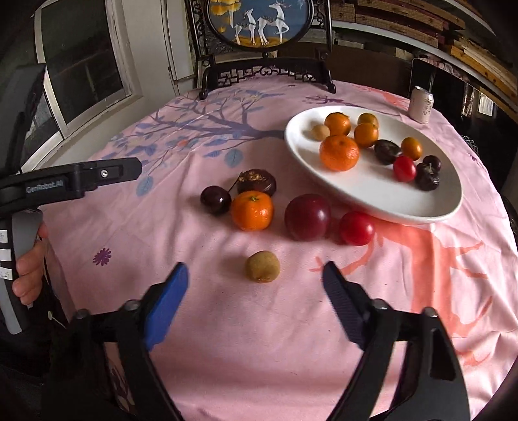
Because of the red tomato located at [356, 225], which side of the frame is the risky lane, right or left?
right
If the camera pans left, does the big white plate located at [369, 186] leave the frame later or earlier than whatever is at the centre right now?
earlier
